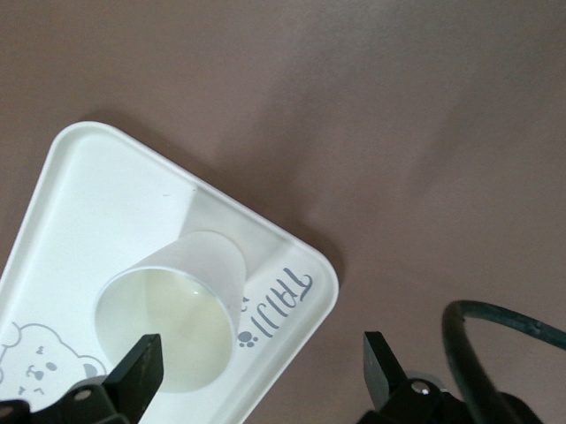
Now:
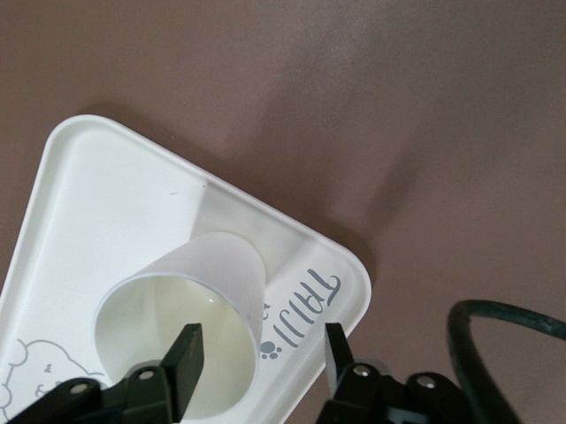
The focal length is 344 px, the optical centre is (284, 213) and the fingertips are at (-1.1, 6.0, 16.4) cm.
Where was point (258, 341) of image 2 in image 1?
[236, 331]
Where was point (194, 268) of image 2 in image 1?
[182, 264]
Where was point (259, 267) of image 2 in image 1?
[240, 264]
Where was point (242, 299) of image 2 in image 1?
[224, 292]
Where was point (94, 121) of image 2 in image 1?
[96, 127]
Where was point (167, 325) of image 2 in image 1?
[157, 313]
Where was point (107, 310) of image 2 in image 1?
[105, 298]
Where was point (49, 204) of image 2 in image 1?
[51, 201]
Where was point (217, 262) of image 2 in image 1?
[204, 259]
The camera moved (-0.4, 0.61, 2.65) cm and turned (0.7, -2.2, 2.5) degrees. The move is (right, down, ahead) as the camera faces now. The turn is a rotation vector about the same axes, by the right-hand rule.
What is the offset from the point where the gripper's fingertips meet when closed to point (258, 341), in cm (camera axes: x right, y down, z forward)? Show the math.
Match in image 1: (236, 331)
Lens distortion: small
Without the rotation = (236, 331) rotated by (-0.7, 2.2, -2.5) degrees = (254, 337)
Disparity in x = 254 - 258 = -4 px, too small to triangulate
Estimated depth: about 15.4 cm
Right of the camera = (x - centre x) * depth / focal length = (258 - 284) * 15.4 / 344 = -1.2 cm
Down from the camera = (y - centre y) * depth / focal length = (341 - 213) * 15.4 / 344 = 5.7 cm
Offset = (right, down, depth) - fingertips = (-1.2, 5.7, 15.4) - (-1.1, 6.0, 16.4) = (-0.1, -0.3, -1.0) cm
Would closing now pinch that exact spot? yes
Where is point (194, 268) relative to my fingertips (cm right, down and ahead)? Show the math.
Match in image 1: (182, 264)
Lens distortion: small
Without the rotation = (182, 264) rotated by (-0.7, 2.2, -2.5) degrees = (198, 272)
Disparity in x = 198 - 194 = 4 px, too small to triangulate
Estimated depth: about 15.0 cm
Right of the camera = (x - centre x) * depth / focal length = (194 - 284) * 15.0 / 344 = -3.9 cm
Down from the camera = (y - centre y) * depth / focal length = (268 - 213) * 15.0 / 344 = 2.4 cm
Offset = (right, down, depth) - fingertips = (-3.9, 2.4, 15.0) - (-1.1, 6.0, 16.4) = (-2.8, -3.6, -1.4) cm
Would closing now pinch that exact spot? no
